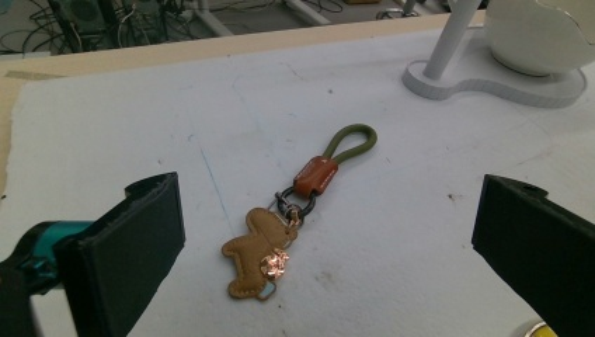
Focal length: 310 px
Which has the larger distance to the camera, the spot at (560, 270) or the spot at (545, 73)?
The more distant is the spot at (545, 73).
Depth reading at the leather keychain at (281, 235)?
The leather keychain at (281, 235) sits about 19.5 cm away.
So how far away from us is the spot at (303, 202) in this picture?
22.3 cm from the camera.
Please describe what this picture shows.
The picture shows a brown animal-shaped keychain with a green cord loop lying on a worn white tabletop between two black gripper fingers, with a white bowl-like object and a grey stand at the upper right and cables in the background.
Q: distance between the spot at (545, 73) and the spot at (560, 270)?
Estimated: 38.8 cm.
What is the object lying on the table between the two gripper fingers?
A keychain with an animal-shaped charm.
